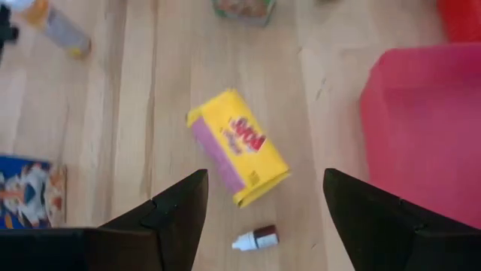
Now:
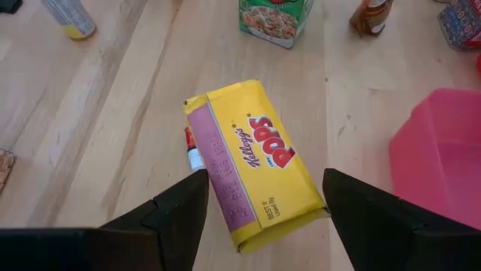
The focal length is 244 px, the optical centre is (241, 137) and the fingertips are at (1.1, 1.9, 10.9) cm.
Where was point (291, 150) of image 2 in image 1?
[262, 137]
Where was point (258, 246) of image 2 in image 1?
[250, 202]
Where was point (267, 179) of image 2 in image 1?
[249, 160]
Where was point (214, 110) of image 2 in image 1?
[206, 120]
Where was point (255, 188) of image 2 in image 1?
[242, 168]
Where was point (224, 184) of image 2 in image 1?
[223, 168]
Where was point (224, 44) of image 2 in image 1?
[205, 34]
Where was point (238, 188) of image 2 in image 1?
[231, 170]
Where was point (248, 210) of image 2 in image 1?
[240, 182]
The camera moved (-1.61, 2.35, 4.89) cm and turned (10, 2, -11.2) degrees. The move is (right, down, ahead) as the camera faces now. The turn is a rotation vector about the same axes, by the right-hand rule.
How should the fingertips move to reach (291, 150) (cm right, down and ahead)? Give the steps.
Same point in image 1: (262, 137)
Lens distortion: small
Corrected for the turn = (262, 137) rotated by (-10, -2, 11.2) degrees = (249, 183)
Disparity in x = 249 - 291 = -42 px
Pixels from centre = 249 - 241 = 8 px
Depth = (focal length * move right - pixels from centre * move ahead) / disparity = (244 * (-1.61) - 8 * 4.89) / (-42) = (-392.84 - 39.12) / (-42) = -431.96 / (-42) = 10.3 cm
Right of the camera = (x - centre x) * depth / focal length = (291 - 241) * 10.3 / 244 = 2.1 cm
Down from the camera = (y - centre y) * depth / focal length = (150 - 137) * 10.3 / 244 = 0.5 cm
From the fingertips = (right, down, depth) - fingertips = (2.1, 0.5, 10.3) - (1.1, 1.9, 10.9) = (1.0, -1.4, -0.6) cm
Between the fingers? maybe
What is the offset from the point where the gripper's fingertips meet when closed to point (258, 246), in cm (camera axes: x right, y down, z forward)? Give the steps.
Same point in image 1: (250, 202)
Lens distortion: small
Corrected for the turn = (250, 202) rotated by (-10, -2, 11.2) degrees = (224, 250)
Disparity in x = 224 - 258 = -34 px
Pixels from centre = 224 - 241 = -17 px
Depth = (focal length * move right - pixels from centre * move ahead) / disparity = (244 * (-1.61) - (-17) * 4.89) / (-34) = (-392.84 - (-83.13)) / (-34) = -309.71 / (-34) = 9.1 cm
Right of the camera = (x - centre x) * depth / focal length = (258 - 241) * 9.1 / 244 = 0.6 cm
Down from the camera = (y - centre y) * depth / focal length = (246 - 137) * 9.1 / 244 = 4.1 cm
From the fingertips = (right, down, depth) - fingertips = (0.6, 4.1, 9.1) - (1.1, 1.9, 10.9) = (-0.5, 2.2, -1.8) cm
Between the fingers? maybe
